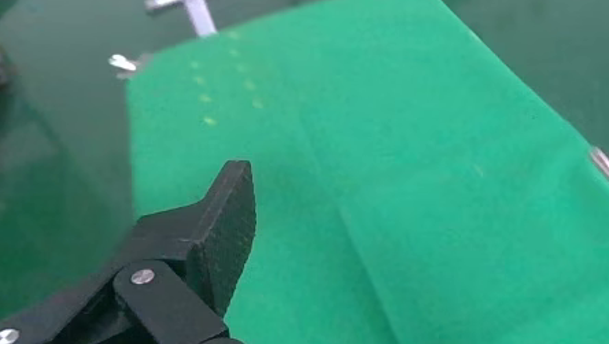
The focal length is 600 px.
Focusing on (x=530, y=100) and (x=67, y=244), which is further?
(x=67, y=244)

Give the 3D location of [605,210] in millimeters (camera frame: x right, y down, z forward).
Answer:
(346, 45, 644)

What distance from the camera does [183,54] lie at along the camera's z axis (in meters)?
1.212

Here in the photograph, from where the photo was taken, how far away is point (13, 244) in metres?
1.955

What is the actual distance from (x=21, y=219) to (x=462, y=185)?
65.70 inches

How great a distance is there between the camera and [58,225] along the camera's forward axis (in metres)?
1.954

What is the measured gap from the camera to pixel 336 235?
0.765 metres

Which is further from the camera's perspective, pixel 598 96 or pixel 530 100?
pixel 598 96

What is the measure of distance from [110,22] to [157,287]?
9.808 ft

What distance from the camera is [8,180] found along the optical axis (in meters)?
2.206

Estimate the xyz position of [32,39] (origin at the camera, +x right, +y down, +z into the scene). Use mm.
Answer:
(-1240, -622, 2998)

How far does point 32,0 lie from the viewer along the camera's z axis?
3.339 m

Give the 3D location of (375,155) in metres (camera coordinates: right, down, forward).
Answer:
(0.101, -0.023, 0.843)

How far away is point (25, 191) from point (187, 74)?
1.218 m

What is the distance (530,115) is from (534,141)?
0.055m

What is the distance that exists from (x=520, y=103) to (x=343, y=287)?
0.365 m

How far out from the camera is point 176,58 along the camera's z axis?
47.64 inches

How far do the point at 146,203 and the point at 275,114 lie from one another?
0.235 meters

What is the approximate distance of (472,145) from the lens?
789 millimetres

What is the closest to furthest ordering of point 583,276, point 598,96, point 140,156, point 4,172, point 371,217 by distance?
point 583,276
point 371,217
point 140,156
point 598,96
point 4,172

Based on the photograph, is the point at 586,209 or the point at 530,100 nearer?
the point at 586,209

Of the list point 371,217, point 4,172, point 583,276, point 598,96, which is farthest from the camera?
point 4,172

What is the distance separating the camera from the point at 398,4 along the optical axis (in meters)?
1.105
